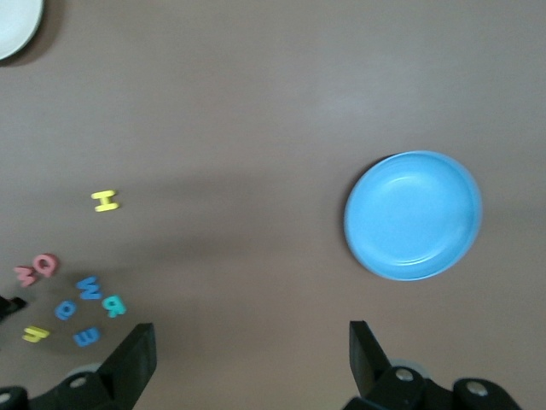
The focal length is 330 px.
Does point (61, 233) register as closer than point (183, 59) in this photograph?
No

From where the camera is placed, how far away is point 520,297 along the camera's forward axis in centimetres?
53.5

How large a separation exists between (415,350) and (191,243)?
416 mm

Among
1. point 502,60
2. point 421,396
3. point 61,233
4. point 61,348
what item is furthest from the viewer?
point 61,348

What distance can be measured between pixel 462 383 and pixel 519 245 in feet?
1.75

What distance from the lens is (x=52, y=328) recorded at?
556 millimetres

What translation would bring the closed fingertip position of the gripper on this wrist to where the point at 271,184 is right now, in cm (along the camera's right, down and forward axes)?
(0.6, -9.2, 33.7)

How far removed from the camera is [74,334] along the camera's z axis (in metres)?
0.56

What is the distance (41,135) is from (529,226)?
0.76m

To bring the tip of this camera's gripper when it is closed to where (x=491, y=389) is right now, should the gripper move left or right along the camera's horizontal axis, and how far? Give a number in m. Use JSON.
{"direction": "right", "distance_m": 0.072}

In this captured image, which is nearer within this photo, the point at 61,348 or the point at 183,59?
the point at 183,59

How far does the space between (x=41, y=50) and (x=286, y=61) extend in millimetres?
348

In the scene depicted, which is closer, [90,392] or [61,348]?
[90,392]

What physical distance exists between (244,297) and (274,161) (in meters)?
0.23

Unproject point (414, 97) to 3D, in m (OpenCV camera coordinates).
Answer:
(0.201, -0.156, 0.473)

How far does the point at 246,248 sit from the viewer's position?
0.52 m

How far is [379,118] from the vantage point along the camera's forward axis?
47.9 centimetres

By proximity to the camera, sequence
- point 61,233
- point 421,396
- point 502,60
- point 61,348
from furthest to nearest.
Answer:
point 61,348
point 61,233
point 502,60
point 421,396

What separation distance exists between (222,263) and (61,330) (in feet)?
1.00

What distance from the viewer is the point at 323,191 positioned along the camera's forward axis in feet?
1.65

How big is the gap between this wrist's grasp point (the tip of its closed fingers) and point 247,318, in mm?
404

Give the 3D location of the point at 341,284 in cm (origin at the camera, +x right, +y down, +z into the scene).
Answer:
(10.8, 12.7, 53.3)

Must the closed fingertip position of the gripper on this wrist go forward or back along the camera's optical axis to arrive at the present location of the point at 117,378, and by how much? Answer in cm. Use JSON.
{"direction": "back", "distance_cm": 5.0}

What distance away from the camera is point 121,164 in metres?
0.50

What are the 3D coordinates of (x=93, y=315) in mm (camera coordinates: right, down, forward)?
(-305, 183, 550)

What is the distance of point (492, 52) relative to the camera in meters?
0.46

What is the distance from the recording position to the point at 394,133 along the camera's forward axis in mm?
484
